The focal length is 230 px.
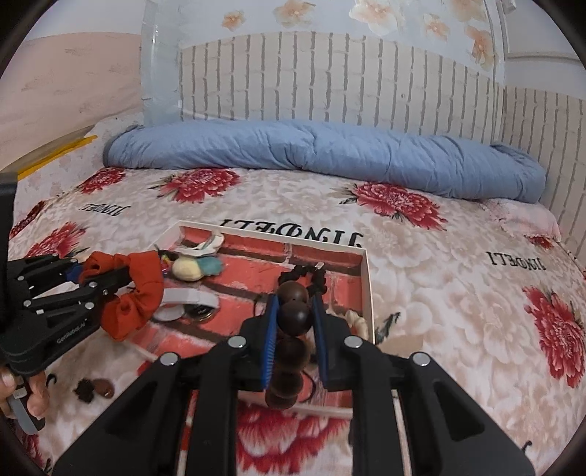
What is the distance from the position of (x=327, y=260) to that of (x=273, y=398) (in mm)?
254

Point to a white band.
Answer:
(190,300)

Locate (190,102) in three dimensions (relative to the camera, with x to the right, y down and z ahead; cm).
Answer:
(-57.8, -77.2, 99.8)

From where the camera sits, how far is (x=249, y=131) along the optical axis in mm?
709

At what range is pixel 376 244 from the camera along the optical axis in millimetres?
396

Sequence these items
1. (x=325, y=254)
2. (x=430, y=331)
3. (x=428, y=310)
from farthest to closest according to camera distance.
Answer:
1. (x=325, y=254)
2. (x=428, y=310)
3. (x=430, y=331)

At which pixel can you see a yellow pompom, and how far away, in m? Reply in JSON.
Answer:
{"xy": [187, 269], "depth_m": 0.277}

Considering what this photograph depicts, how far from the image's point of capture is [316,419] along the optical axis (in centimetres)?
16.3

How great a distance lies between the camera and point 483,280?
1.002ft

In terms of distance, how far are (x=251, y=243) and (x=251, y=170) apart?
1.447 ft

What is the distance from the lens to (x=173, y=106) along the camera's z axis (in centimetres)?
99.7

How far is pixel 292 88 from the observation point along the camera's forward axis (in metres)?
0.915

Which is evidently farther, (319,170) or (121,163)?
(121,163)

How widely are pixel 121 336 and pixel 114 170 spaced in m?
1.059

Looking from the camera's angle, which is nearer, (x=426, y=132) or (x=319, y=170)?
(x=319, y=170)

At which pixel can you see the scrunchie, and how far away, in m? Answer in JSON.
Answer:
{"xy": [138, 291], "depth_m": 0.147}

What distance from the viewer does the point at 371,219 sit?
460 millimetres

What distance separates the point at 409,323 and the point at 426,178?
54.8cm

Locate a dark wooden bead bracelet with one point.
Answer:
(293,315)

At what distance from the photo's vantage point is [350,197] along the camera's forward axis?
0.567 m

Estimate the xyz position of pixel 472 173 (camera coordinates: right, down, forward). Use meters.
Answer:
(0.604, -0.225, 0.561)
